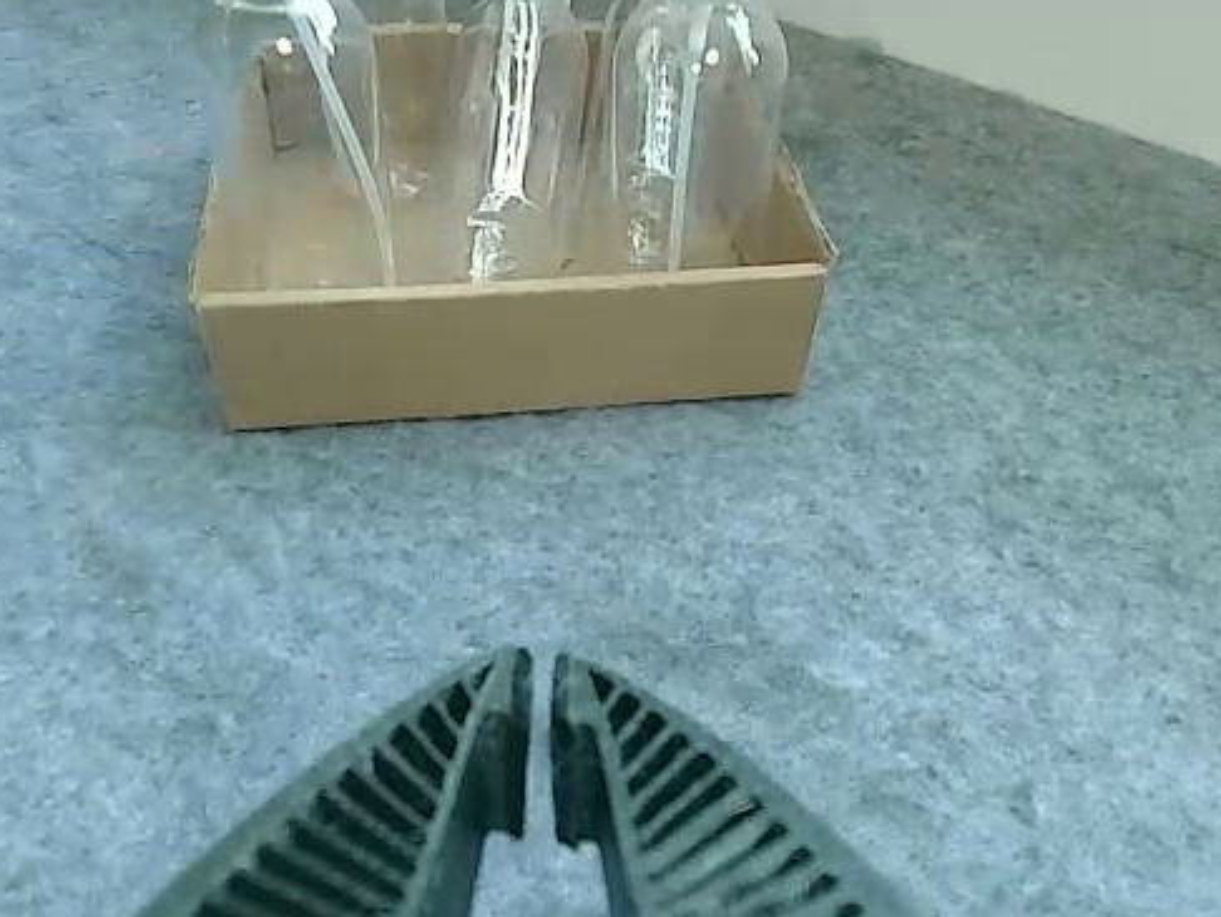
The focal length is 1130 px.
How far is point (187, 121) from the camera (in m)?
0.400
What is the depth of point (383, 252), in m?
0.336
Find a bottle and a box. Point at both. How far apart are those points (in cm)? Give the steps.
Bottle: pixel (702, 56), depth ≈ 26.7 cm
Box: pixel (300, 358), depth ≈ 27.0 cm
Gap in the image plane ≈ 11.9 cm
Depth gap = 27.0 − 26.7 = 0.3 cm
Straight-line distance = √(gap in the image plane² + depth gap²) = √(11.9² + 0.3²) = 11.9 cm
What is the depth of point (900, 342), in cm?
32.7
